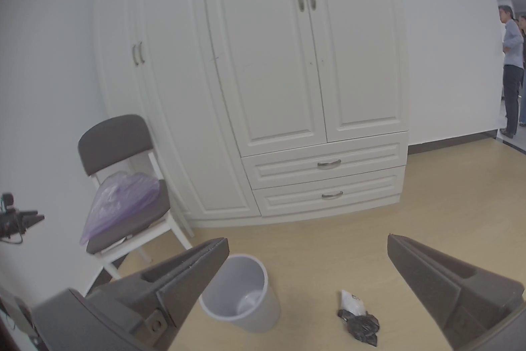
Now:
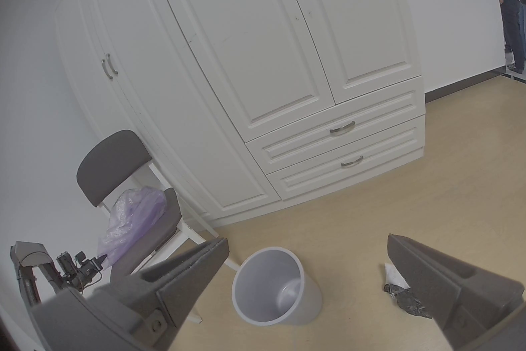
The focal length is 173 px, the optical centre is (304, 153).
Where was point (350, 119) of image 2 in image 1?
[337, 157]
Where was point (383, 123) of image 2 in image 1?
[365, 166]
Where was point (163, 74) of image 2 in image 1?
[185, 78]
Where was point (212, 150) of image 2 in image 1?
[210, 156]
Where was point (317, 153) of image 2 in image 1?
[302, 180]
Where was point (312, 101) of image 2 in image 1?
[307, 136]
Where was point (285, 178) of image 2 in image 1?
[269, 197]
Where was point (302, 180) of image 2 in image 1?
[284, 202]
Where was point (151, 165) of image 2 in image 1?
[150, 153]
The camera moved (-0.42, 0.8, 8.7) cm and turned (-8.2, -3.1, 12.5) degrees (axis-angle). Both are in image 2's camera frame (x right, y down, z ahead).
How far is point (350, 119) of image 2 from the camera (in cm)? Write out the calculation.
Same point in image 1: (337, 157)
Lens distortion: small
With the camera's turn undone = (337, 157) rotated by (8.2, 3.1, -12.5) degrees = (344, 124)
Shift in x = 344 - 350 = -6 px, too small to triangulate
Depth by eye ≈ 68.2 cm
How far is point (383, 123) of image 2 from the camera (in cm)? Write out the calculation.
Same point in image 1: (365, 166)
Lens distortion: small
With the camera's turn undone = (365, 166) rotated by (8.2, 3.1, -12.5) degrees = (375, 126)
Shift in x = 375 - 383 = -8 px, too small to triangulate
Depth by eye ≈ 70.3 cm
